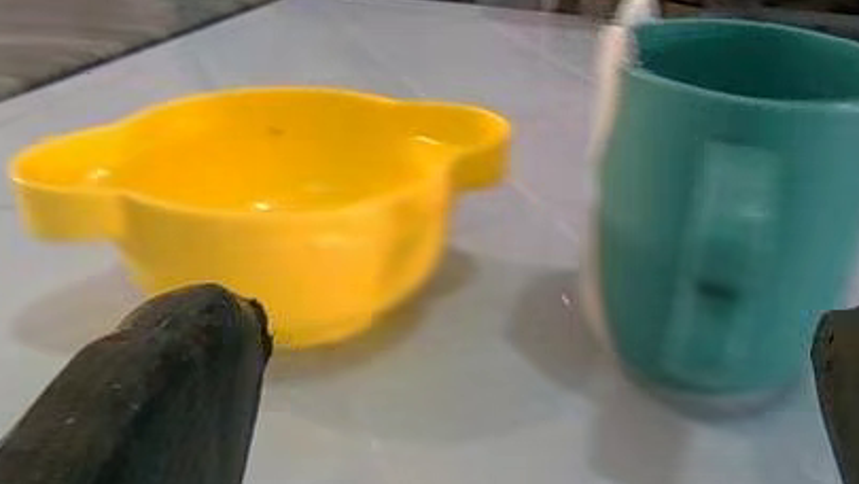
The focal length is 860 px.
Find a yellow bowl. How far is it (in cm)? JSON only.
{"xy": [297, 166], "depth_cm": 31.2}
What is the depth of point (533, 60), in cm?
56.8
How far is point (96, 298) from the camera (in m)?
0.29
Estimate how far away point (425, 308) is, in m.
0.29
